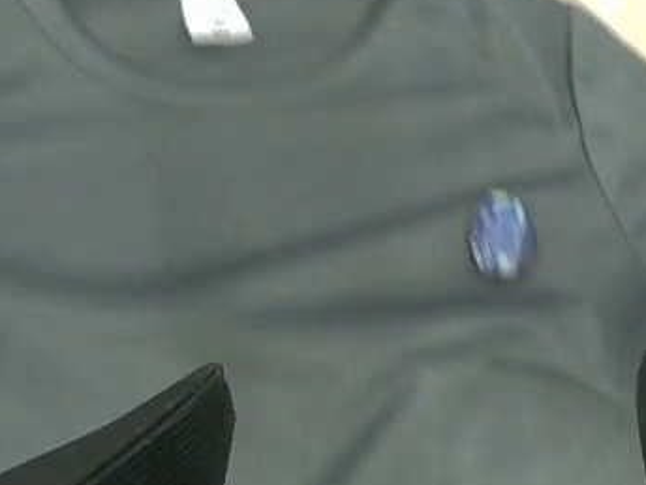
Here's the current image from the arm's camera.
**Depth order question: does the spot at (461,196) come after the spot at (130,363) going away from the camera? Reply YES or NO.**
YES

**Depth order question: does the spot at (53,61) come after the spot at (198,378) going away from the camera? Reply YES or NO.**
YES

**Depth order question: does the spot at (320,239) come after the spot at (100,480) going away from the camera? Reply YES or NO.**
YES

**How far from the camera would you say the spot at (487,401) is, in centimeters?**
around 37.9 cm

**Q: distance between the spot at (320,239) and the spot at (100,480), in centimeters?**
around 27.0 cm

